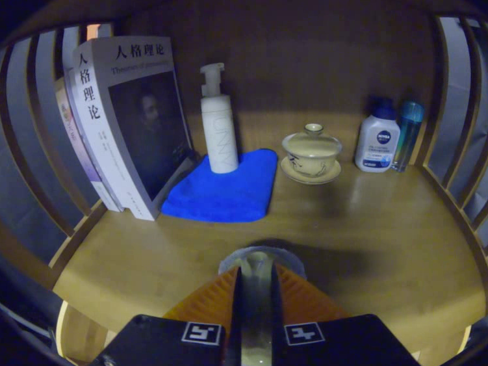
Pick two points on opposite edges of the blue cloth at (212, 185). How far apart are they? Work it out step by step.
Real size ≈ 12.7 cm
Edge pixels: (175, 185), (272, 185)
Apparent size = 272 - 175 = 97 px
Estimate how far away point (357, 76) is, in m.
0.239
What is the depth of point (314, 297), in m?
0.094
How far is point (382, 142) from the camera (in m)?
0.270
